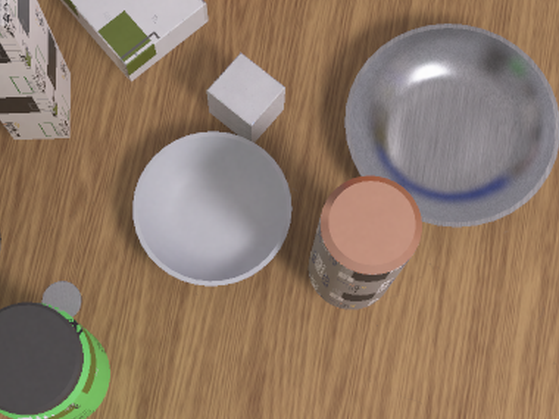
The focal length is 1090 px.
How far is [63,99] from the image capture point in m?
0.696

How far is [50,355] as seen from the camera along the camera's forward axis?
1.876 feet

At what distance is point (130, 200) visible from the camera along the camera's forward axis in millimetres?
707

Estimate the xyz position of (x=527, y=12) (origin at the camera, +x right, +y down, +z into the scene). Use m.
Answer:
(0.166, -0.133, 0.744)

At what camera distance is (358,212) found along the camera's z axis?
1.872 feet

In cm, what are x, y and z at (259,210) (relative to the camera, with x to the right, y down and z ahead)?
(-1.3, 0.1, 70.1)

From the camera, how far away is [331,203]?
57.2 cm

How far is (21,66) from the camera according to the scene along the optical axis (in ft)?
1.928

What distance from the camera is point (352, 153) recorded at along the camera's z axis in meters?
0.688

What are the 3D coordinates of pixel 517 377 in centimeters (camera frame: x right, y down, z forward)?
(14.7, 10.4, 68.6)

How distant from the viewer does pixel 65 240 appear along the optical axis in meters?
0.700

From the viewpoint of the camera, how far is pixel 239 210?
0.703 metres
